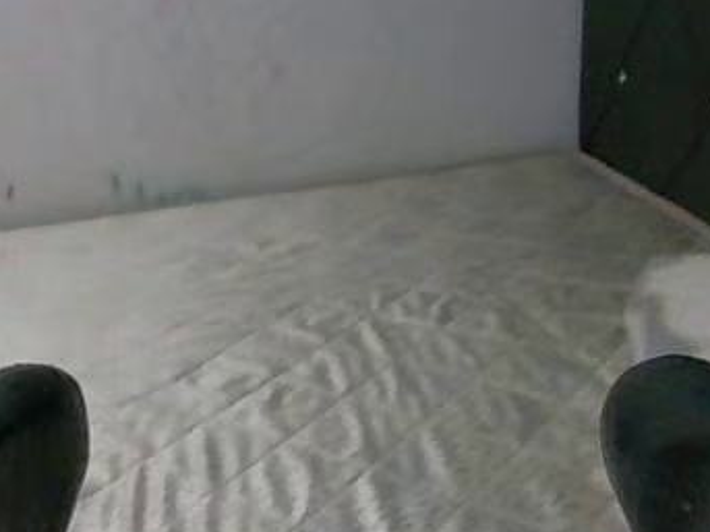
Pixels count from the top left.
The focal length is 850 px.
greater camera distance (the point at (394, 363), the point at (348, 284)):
point at (348, 284)
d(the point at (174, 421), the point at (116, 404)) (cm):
8
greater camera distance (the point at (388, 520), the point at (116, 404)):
point at (116, 404)
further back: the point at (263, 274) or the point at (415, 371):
point at (263, 274)
